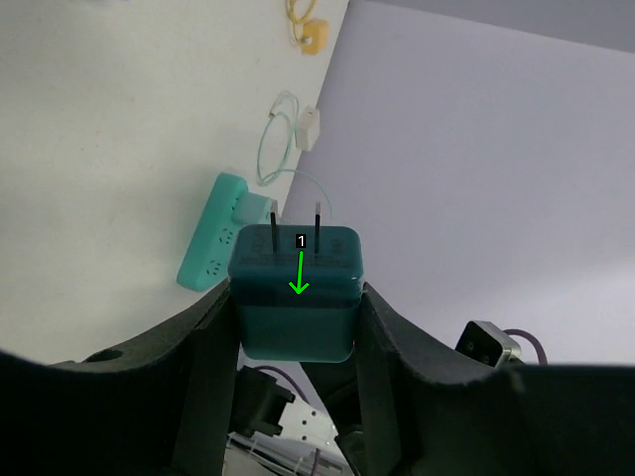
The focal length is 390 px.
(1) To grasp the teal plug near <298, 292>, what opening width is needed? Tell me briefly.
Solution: 3.9 centimeters or so.
